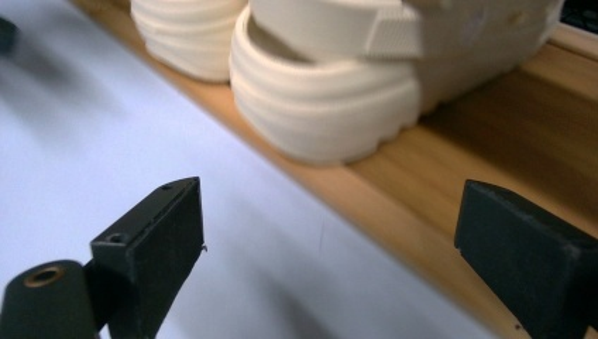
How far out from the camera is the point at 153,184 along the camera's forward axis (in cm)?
15.9

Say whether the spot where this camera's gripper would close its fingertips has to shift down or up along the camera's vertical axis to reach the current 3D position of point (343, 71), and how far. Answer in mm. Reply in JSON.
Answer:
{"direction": "up", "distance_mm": 48}

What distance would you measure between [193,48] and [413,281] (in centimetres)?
17.0

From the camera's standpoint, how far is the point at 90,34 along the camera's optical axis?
0.752 feet

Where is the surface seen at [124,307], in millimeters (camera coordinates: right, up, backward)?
(-35, -28, -61)

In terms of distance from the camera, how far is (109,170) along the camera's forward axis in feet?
0.54

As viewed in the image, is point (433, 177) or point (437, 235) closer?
point (437, 235)

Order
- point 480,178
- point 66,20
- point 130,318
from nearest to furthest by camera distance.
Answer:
point 130,318 → point 480,178 → point 66,20

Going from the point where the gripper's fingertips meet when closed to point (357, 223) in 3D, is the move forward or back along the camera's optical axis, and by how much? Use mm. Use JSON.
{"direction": "forward", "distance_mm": 34}

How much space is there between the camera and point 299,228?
0.14 meters

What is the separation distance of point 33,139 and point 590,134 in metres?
0.32

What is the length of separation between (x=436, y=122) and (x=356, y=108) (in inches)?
2.73

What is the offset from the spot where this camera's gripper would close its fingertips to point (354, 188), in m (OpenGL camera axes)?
(0.019, -0.003, -0.041)

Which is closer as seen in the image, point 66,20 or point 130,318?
point 130,318

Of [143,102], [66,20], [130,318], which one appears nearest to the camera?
[130,318]

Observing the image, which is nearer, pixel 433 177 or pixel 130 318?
pixel 130 318

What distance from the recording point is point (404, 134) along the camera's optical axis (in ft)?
0.58

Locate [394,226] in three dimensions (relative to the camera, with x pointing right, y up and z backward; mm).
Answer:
(44, -27, -142)

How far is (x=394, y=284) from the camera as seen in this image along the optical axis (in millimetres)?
134

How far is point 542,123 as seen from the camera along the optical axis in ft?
0.59

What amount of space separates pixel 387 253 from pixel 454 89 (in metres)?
0.11

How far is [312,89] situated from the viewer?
13.3 cm

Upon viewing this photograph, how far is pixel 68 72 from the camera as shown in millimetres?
208

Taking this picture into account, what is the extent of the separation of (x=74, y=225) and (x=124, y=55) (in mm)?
128

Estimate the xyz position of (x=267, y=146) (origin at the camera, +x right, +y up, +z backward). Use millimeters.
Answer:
(-17, 13, -169)

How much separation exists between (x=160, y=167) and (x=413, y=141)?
0.464ft

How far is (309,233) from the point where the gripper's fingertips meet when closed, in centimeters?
3.9
